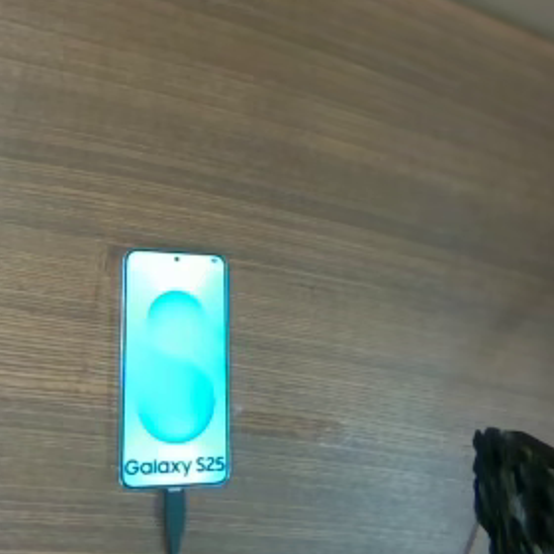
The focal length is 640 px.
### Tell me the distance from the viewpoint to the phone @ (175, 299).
about 41.4 cm

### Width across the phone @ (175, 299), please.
about 6.9 cm

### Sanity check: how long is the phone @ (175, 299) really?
about 14.4 cm

